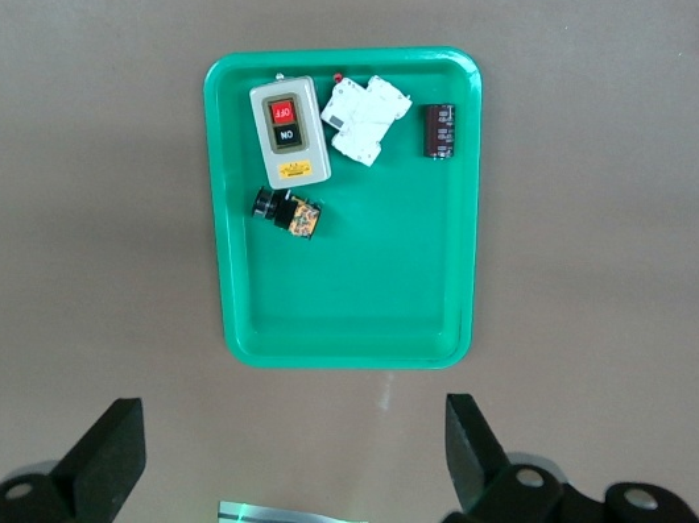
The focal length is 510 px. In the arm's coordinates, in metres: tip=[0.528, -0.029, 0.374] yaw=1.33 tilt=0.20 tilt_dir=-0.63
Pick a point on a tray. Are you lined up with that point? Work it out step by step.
Tray: at (371, 293)
Where the gripper would land: (348, 173)
Offset right in the picture ≈ 0.025 m
Offset up in the picture ≈ -0.133 m
Picture right, in the arm's axes = (cos(yaw), sin(yaw)) = (cos(1.33), sin(1.33)) = (0.238, 0.971)
Picture up, in the arm's axes = (-sin(yaw), cos(yaw)) = (-0.971, 0.238)
Move = offset right × picture right + offset up × picture up = 0.025 × (0.238, 0.971) + (-0.133) × (-0.971, 0.238) = (0.135, -0.007) m
Goal = tip + move = (0.528, -0.029) + (0.135, -0.007) = (0.663, -0.036) m
Length of the move = √(0.135² + (-0.007)²) = 0.135 m
Lined up (within 0.02 m)? 0.135 ≥ 0.02, so no
